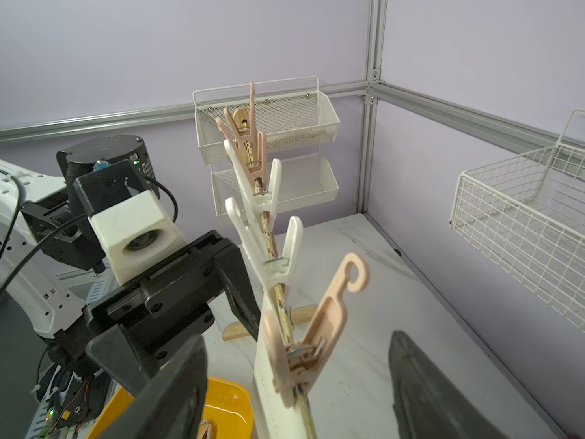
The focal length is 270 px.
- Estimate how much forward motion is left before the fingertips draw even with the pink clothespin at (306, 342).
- 16 millimetres.
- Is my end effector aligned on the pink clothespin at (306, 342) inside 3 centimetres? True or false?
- True.
